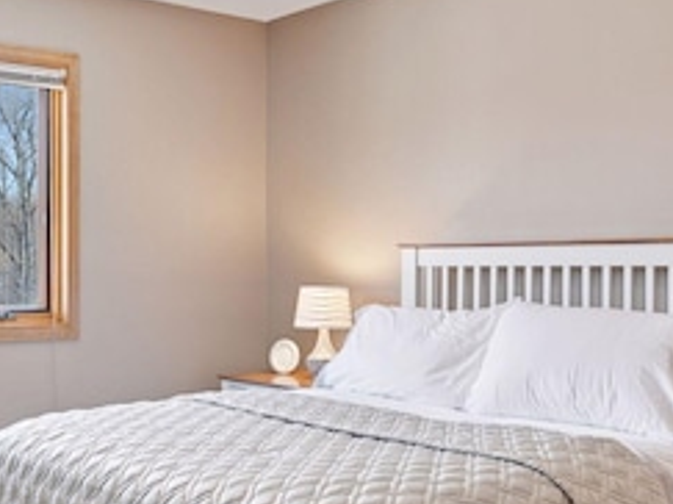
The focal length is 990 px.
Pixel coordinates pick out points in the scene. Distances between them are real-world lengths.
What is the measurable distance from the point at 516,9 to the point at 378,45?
708 mm

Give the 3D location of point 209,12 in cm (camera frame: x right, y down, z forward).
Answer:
(-63, -117, 487)

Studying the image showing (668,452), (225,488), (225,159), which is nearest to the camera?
(225,488)

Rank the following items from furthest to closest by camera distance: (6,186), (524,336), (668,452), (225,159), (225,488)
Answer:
(225,159)
(6,186)
(524,336)
(668,452)
(225,488)

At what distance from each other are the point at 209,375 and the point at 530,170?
1787 mm

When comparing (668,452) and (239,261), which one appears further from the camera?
(239,261)

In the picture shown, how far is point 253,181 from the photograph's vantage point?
505 cm

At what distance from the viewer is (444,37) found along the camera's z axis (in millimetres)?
4359

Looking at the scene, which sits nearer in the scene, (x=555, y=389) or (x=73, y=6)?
(x=555, y=389)

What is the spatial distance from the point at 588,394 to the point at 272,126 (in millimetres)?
2532

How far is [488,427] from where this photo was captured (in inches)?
107

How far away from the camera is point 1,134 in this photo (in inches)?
163

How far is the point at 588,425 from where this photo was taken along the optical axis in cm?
300

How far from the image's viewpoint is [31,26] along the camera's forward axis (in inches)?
163

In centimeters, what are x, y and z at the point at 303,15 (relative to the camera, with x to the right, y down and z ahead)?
(-18, -116, 496)

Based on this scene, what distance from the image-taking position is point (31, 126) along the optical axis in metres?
4.25

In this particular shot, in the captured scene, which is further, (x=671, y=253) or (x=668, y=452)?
(x=671, y=253)

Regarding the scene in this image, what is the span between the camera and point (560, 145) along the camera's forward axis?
399 cm

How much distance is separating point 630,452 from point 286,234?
2712 millimetres

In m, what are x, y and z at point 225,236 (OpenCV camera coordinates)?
(-0.56, -0.08, 4.92)

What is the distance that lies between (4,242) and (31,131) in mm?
514

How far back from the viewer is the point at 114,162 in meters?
4.44

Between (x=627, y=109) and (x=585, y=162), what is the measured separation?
9.1 inches
